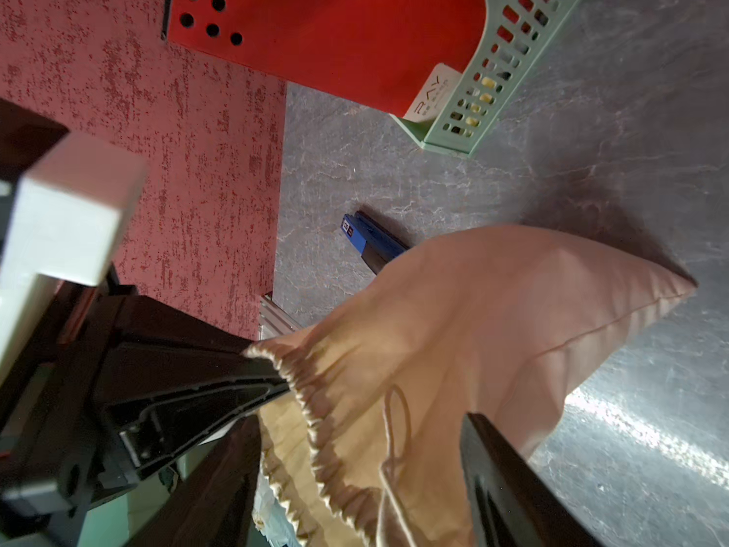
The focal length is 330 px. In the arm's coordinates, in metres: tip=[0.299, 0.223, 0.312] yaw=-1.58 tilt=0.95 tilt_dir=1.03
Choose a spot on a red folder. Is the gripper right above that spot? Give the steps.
Red folder: pixel (350, 27)
Going straight down, the gripper lands at: (583, 323)
Error right in the picture ≈ -0.122 m
Error up in the picture ≈ 0.196 m
Picture right, in the arm's axes = (cos(yaw), sin(yaw)) = (cos(-1.58), sin(-1.58)) = (-0.009, -1.000)
Picture up, in the arm's axes = (-sin(yaw), cos(yaw)) = (1.000, -0.009)
Move = error right × picture right + error up × picture up = -0.122 × (-0.009, -1.000) + 0.196 × (1.000, -0.009) = (0.197, 0.120) m
New position = tip + move = (0.299, 0.223) + (0.197, 0.120) = (0.496, 0.343) m
Length of the move = √(0.197² + 0.120²) = 0.231 m
Lined up (within 0.02 m)? 0.231 ≥ 0.02, so no
